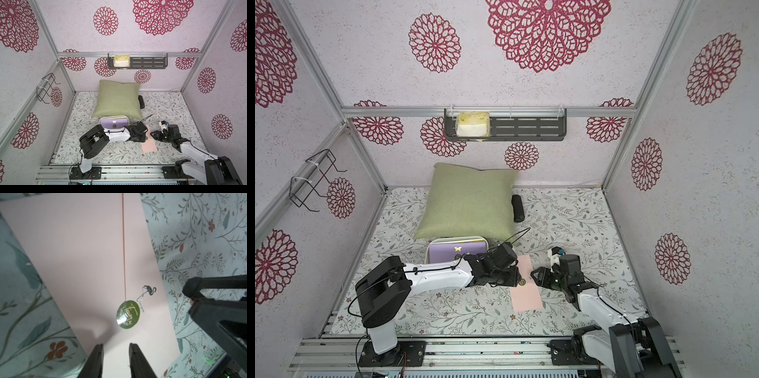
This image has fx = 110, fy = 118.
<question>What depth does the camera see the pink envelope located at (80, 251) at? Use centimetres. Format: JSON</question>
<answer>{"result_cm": 8.3}</answer>
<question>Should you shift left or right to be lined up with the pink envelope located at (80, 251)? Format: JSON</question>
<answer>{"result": "left"}</answer>
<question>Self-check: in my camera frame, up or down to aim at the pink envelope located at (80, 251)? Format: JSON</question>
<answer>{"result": "up"}</answer>
